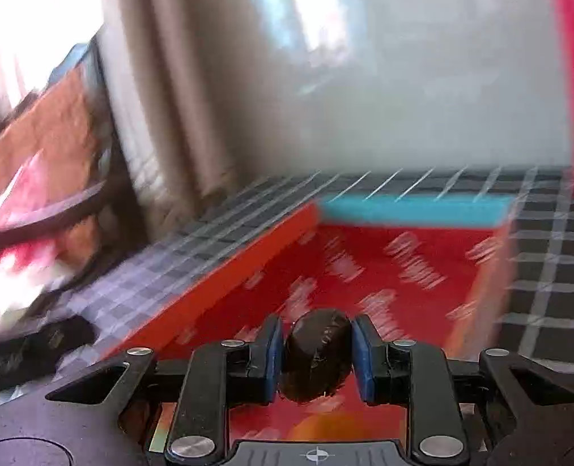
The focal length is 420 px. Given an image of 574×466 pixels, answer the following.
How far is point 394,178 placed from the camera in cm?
53.4

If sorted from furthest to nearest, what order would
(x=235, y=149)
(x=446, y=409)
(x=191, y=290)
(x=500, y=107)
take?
(x=235, y=149)
(x=500, y=107)
(x=191, y=290)
(x=446, y=409)

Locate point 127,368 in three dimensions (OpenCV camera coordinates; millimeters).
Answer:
(-34, 29, 82)

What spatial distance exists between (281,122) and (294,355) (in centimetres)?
60.4

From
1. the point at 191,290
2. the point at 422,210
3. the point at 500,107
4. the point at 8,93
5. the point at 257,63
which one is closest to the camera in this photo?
the point at 191,290

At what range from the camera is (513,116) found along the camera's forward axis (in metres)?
0.450

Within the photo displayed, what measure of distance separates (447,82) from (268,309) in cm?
37.2

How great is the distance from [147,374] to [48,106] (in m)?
1.156

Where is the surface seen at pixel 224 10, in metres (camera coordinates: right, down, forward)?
(-0.114, -0.384, 0.659)

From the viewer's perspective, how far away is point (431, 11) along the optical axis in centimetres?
45.8

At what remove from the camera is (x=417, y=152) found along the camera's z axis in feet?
1.822

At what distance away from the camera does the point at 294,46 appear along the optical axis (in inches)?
23.85

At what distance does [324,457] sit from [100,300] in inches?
16.67

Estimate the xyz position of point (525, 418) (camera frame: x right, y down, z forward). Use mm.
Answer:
(40, 32, 59)

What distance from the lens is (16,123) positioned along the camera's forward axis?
1292 millimetres

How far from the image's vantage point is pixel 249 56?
2.191ft

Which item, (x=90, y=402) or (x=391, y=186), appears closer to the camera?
(x=90, y=402)

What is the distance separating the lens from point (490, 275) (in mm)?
198

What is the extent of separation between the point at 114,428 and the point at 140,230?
31.66 inches

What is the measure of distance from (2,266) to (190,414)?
115.4cm

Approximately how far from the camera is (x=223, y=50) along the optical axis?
0.698m

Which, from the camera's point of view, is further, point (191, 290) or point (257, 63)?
point (257, 63)

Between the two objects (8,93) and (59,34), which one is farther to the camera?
(8,93)
